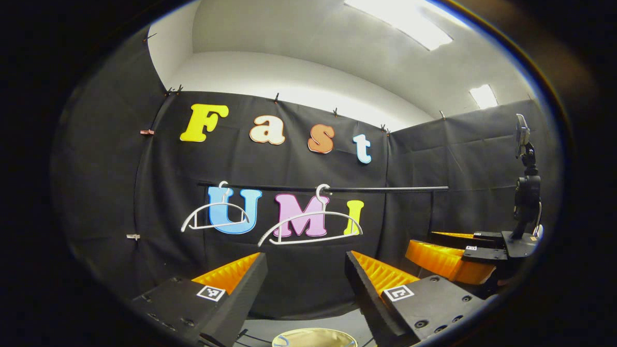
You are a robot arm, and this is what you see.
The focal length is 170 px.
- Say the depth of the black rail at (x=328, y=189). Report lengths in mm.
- ~484 millimetres
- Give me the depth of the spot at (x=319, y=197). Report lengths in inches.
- ~18.5 inches
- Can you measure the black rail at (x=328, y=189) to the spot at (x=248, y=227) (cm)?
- ~59.5 centimetres
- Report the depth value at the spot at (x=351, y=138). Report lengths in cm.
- ~126.1 centimetres
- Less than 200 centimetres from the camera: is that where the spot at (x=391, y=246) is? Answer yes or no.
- yes
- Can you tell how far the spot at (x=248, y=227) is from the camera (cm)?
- ~82.7 centimetres
